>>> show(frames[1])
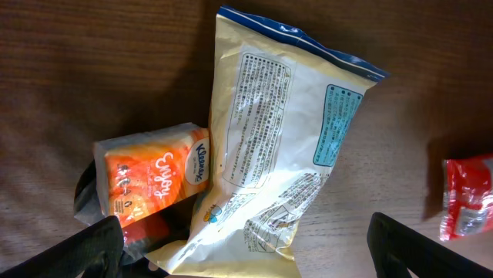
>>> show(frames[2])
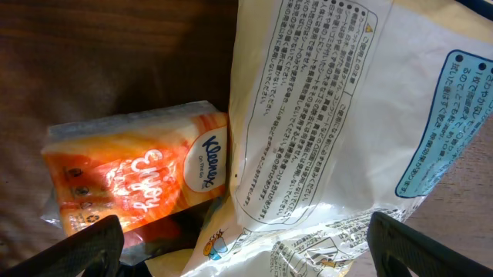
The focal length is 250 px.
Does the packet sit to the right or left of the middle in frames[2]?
left
